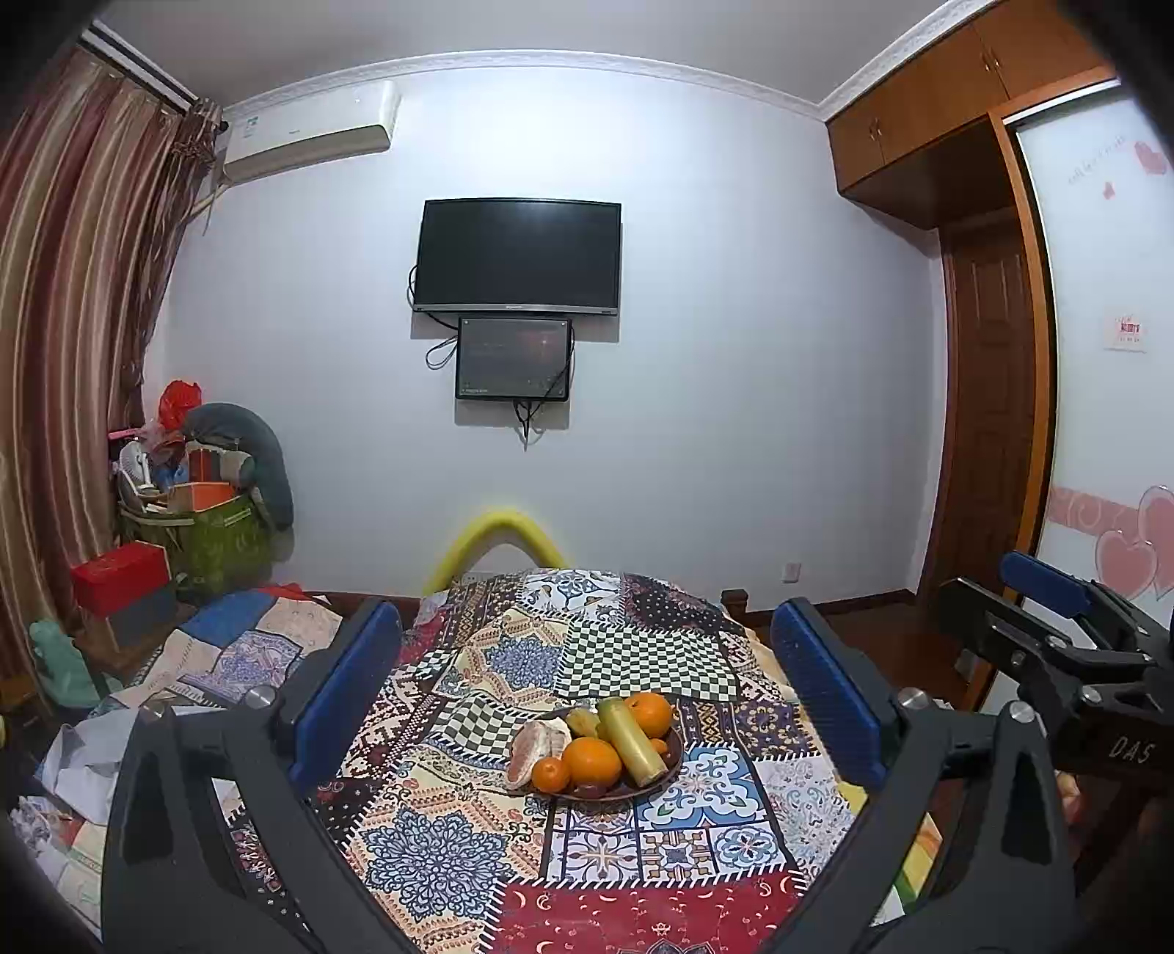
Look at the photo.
What is the distance between the camera and the black TV seen at (518, 257) in inches? Use a full sentence.
The camera is separated from the black TV seen at (518, 257) by 56.6 inches.

Which of these is closer to the viewer: the patchwork cloth seen at (632, 830) or the large orange seen at (591, 762)? Use a full sentence.
Between the patchwork cloth seen at (632, 830) and the large orange seen at (591, 762), the one more in the foreground is the patchwork cloth.

Please report the distance between the lens and the small mandarin seen at (551, 775). (Unit: inches) Use a full sentence.
The small mandarin seen at (551, 775) has a depth from the camera of 14.1 inches.

what is distance between the smaller screen seen at (512, 358) and the green bag seen at (213, 540)
(Unit: inches) Use a full sentence.
The straight-line distance between the smaller screen seen at (512, 358) and the green bag seen at (213, 540) is 48.9 inches.

